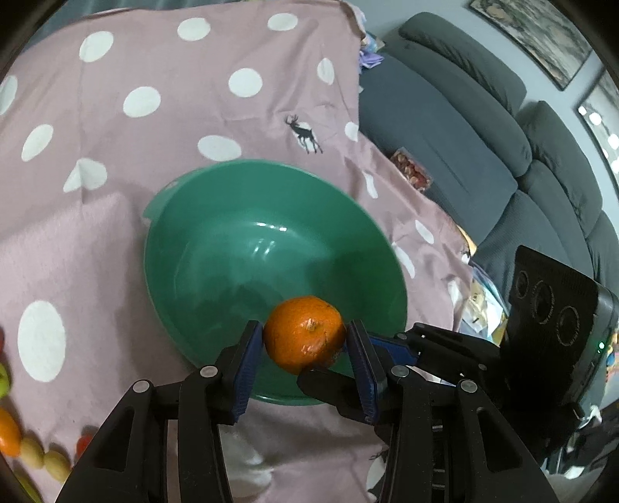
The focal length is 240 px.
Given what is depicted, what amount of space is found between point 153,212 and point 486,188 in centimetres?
79.3

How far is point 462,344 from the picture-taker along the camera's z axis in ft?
0.432

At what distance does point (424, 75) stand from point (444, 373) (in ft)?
2.926

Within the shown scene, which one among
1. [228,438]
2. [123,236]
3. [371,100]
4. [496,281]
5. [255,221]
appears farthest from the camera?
[496,281]

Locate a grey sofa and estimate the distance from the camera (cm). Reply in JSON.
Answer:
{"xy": [484, 128], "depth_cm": 53.8}

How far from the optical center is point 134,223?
0.164 m

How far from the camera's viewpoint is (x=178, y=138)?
10.93 inches

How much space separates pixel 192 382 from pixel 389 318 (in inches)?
6.58

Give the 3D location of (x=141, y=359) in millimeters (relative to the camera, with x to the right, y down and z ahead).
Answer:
(-116, 67, 128)

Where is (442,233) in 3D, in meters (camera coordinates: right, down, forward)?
(0.356, -0.081, 0.557)

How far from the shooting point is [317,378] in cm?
9.8

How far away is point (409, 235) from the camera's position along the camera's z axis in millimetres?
460

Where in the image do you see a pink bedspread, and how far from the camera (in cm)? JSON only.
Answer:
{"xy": [163, 128], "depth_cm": 27.2}

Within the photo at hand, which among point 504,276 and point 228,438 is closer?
point 228,438

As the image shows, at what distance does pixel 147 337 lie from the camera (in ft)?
0.439

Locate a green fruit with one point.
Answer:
(3,381)

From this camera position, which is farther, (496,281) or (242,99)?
(496,281)

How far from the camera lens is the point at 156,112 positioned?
275mm

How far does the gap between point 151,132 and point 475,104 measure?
915mm

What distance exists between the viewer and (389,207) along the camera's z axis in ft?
1.588
